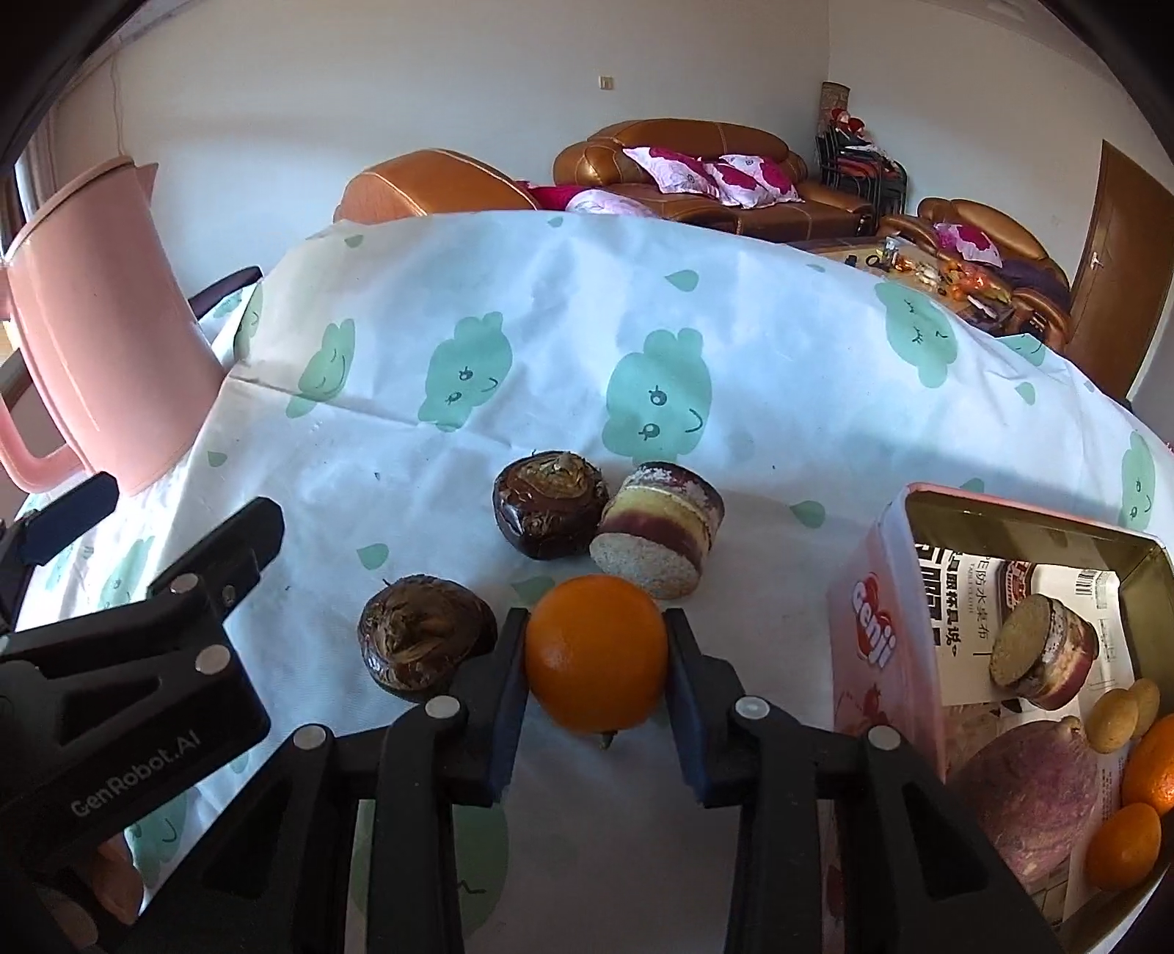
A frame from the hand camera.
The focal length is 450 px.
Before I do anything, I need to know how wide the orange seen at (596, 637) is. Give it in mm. 32 mm
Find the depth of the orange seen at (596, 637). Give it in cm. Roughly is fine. 9 cm
